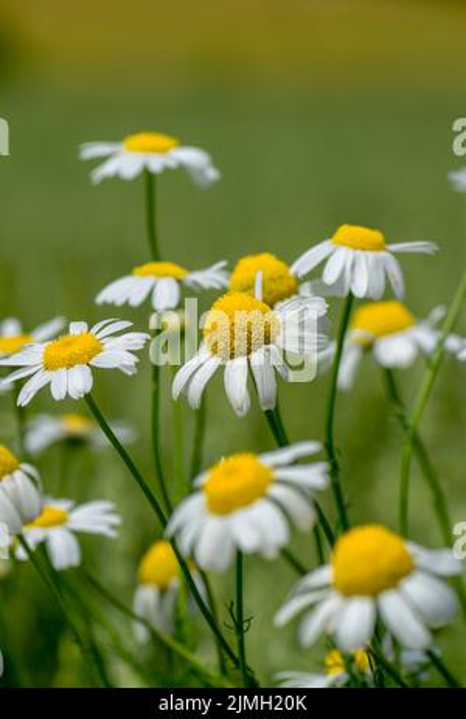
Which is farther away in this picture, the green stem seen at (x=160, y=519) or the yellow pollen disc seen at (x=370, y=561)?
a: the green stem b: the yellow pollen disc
a
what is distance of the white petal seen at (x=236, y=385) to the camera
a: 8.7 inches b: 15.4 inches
a
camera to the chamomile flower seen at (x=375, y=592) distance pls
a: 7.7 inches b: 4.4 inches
a
